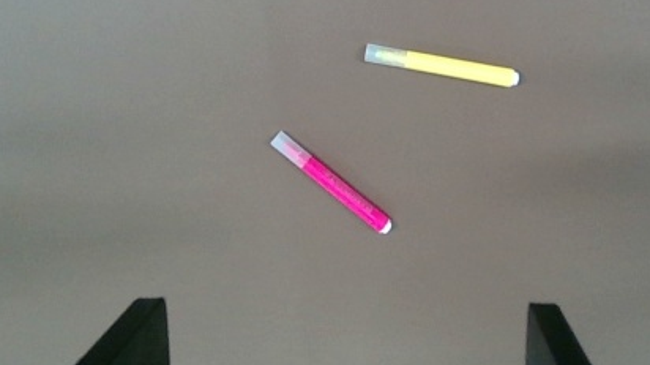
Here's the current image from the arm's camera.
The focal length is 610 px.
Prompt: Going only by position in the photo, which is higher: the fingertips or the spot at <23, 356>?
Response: In the photo, the fingertips appear higher than the spot at <23, 356>.

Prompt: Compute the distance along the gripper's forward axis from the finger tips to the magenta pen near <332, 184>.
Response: Still 37.8 cm.

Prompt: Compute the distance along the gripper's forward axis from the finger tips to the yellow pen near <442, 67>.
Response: Still 36.6 cm.

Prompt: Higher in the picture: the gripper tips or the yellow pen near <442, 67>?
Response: The yellow pen near <442, 67> is higher in the picture.

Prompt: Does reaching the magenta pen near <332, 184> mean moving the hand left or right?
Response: For the magenta pen near <332, 184>, it's left.

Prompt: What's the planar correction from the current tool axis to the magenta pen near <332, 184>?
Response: It's 4.2 cm to the left and 6.5 cm down.

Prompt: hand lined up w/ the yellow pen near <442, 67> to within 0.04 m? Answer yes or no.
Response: no

